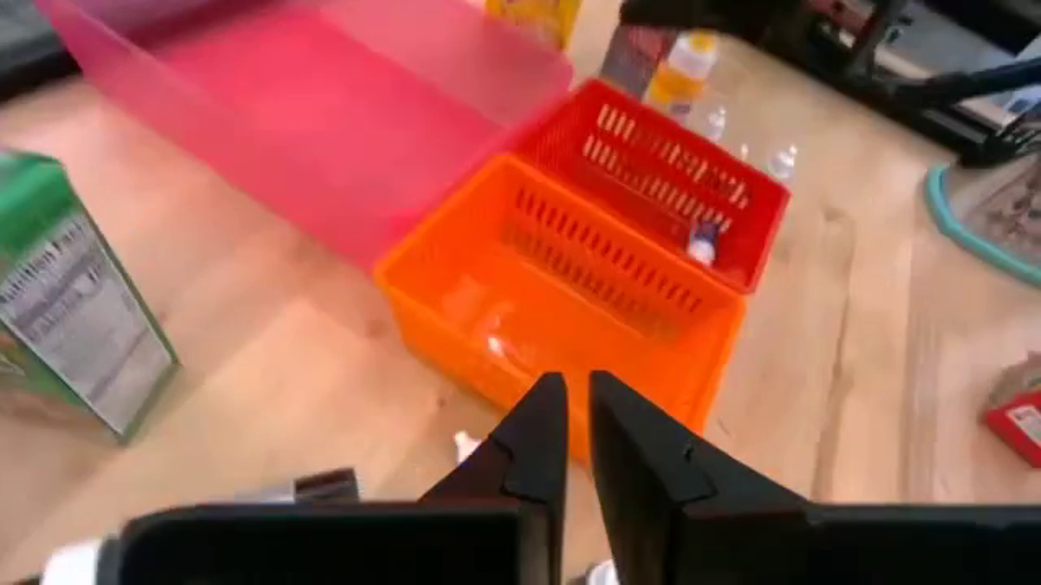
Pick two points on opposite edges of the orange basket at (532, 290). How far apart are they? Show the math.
True size ≈ 14.9 cm
Edges: (423, 222), (708, 408)
Size in the image = √((708 − 423)² + (408 − 222)²) = 340 px
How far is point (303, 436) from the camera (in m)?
0.229
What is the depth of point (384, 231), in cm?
24.2
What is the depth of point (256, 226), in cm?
28.7
